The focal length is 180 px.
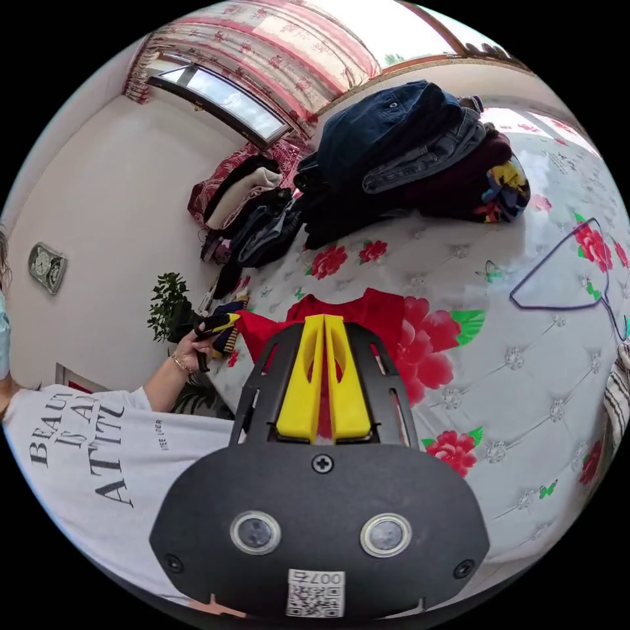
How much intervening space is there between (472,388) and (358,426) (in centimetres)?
25.4

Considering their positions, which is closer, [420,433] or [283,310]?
[420,433]

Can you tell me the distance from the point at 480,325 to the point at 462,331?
0.105 feet

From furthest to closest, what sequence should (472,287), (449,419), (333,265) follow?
(333,265)
(472,287)
(449,419)

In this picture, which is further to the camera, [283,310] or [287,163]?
[287,163]

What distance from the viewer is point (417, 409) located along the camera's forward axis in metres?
0.236

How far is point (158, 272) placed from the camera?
1059 millimetres

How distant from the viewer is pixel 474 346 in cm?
21.4

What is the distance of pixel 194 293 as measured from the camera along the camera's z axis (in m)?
1.289

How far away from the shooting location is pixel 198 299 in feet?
4.324

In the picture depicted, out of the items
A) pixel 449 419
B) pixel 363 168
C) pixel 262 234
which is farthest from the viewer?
pixel 262 234

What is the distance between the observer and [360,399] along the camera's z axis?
69 mm

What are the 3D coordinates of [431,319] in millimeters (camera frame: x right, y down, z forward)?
(197, 0, 279)

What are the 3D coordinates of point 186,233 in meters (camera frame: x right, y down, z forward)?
(-1.044, -0.688, 1.159)

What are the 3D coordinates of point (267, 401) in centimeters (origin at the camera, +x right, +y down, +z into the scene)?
(-2.0, 3.2, 6.8)

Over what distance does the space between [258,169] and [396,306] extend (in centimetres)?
69.0

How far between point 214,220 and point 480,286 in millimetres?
895

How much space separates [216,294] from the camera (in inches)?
45.98

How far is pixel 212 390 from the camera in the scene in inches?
48.03

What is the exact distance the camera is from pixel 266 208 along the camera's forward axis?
1.960 feet

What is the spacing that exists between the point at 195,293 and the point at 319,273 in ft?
4.073

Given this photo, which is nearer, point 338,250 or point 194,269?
point 338,250

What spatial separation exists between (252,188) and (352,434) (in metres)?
0.803
